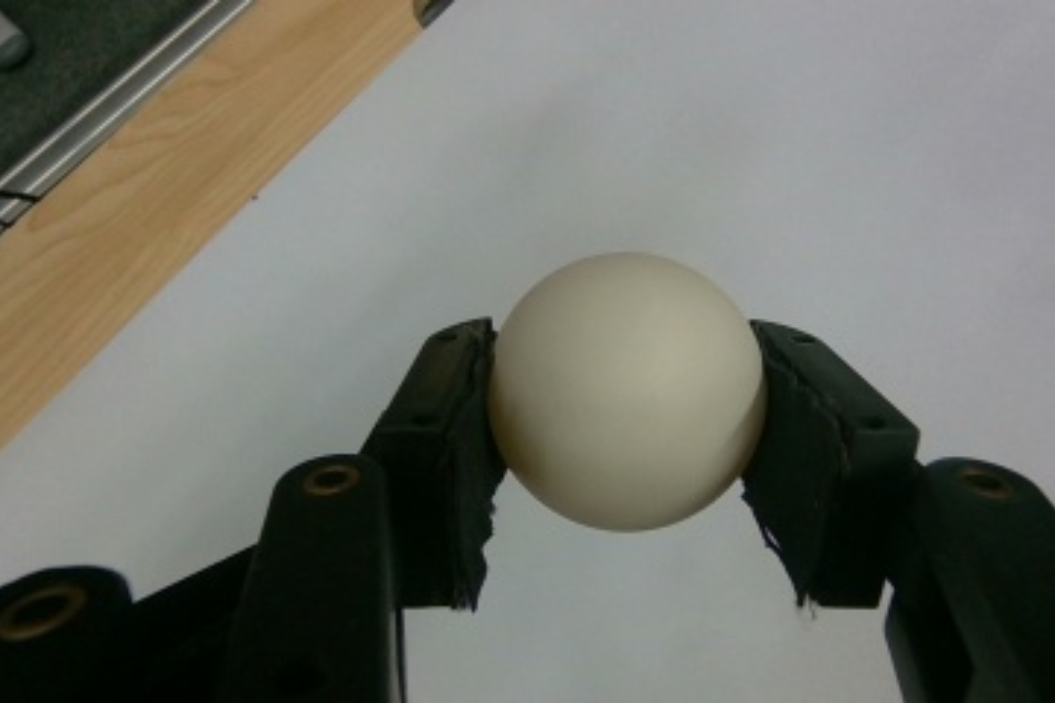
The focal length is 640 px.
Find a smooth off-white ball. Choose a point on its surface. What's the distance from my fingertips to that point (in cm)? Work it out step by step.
Where the fingertips would meet: at (613, 394), depth ≈ 11.4 cm
Smooth off-white ball: at (625, 402), depth ≈ 8.4 cm
Forward = object depth - fingertip depth = 8.4 - 11.4 = -3.0 cm
Right of the fingertips ≈ -0.1 cm
Down from the fingertips ≈ -0.1 cm
Total distance = √(forward² + right² + down²) = √((-3.0)² + (-0.1)² + (-0.1)²) = 3.0 cm
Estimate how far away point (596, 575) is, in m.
0.251
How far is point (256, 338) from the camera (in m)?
0.276
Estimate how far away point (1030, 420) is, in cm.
26.5
